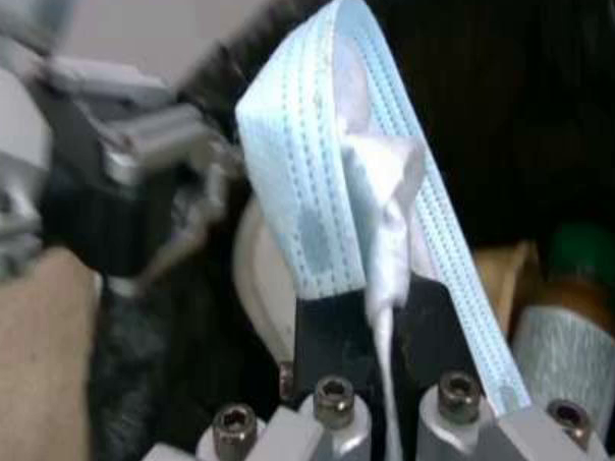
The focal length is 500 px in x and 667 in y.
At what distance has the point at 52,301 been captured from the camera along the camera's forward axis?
569 millimetres

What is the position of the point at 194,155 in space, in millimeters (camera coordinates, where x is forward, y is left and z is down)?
(173, 38, -19)

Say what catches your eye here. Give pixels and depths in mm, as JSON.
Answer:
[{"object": "pale blue face mask", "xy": [338, 162], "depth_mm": 108}]

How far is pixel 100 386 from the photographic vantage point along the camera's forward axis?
0.541ft

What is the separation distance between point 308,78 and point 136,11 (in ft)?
1.188

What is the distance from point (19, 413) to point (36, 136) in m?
0.472

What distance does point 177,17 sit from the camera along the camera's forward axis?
0.431m

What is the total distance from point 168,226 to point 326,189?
77mm

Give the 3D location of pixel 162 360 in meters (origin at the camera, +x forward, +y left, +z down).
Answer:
(0.172, 0.050, 0.034)

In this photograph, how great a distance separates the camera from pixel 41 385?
0.536 meters

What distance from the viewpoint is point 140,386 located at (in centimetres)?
16.6

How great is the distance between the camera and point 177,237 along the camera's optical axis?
0.560 feet

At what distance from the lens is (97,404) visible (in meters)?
0.165

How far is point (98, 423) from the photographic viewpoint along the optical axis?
164 mm
